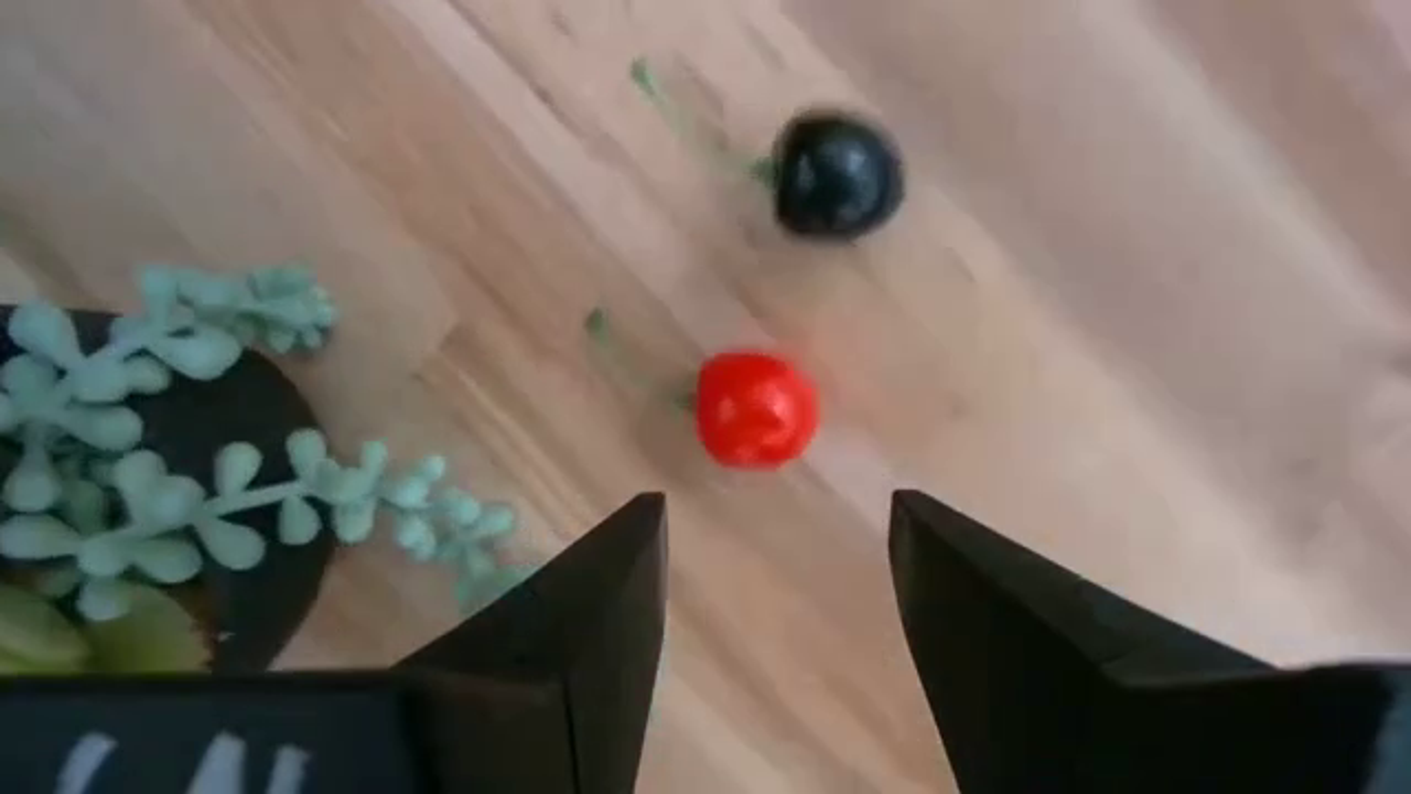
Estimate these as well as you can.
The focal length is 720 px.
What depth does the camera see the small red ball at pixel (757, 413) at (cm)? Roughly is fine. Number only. 14
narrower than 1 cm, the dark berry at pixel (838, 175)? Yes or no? No.
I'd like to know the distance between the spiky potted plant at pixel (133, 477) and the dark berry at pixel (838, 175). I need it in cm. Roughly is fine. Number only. 13
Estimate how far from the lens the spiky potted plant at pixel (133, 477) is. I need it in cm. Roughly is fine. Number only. 12
